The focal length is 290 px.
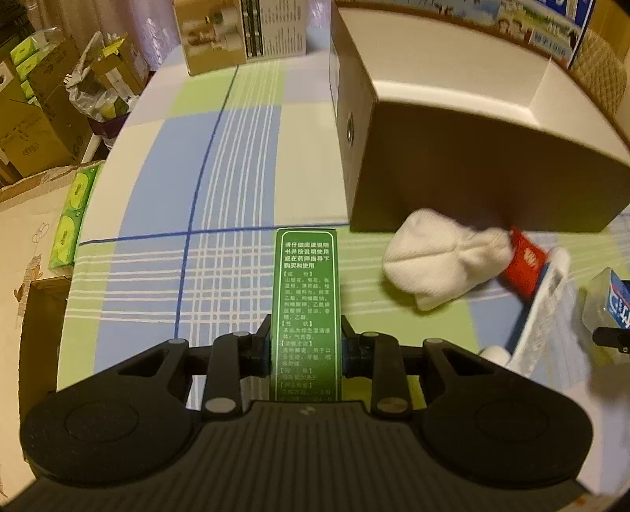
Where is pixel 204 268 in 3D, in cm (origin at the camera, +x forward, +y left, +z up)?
(21.6, 7.9, -1.4)

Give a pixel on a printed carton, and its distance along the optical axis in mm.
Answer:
(244, 32), 322 mm

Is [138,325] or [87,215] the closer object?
[138,325]

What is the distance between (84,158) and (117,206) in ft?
2.68

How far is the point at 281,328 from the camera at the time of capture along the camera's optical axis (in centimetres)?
11.6

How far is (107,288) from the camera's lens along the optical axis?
0.677 ft

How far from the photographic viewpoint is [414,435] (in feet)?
0.16

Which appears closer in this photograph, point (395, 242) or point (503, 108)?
point (395, 242)

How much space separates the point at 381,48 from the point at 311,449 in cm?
39.5

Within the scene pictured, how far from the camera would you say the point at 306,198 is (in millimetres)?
248

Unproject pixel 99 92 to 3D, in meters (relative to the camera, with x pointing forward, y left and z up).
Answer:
(0.662, 0.666, 0.505)

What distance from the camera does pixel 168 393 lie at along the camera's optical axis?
60mm

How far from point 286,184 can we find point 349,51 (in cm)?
12.7

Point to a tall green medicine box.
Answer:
(307,276)

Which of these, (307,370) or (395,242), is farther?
(395,242)

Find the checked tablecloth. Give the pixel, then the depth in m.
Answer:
(219, 188), 0.254 m

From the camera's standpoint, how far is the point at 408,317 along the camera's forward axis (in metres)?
0.20

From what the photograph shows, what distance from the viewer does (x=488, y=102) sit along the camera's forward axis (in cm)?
33.7

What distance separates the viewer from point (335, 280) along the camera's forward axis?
124mm

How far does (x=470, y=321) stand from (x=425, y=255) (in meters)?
0.08
